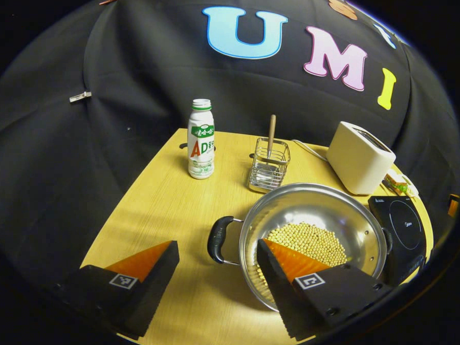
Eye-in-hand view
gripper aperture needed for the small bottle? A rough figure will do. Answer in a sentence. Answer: The width of the small bottle is 54 millimetres.
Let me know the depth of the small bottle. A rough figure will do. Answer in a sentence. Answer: Seen from the camera, the small bottle lies at a depth of 304 millimetres.
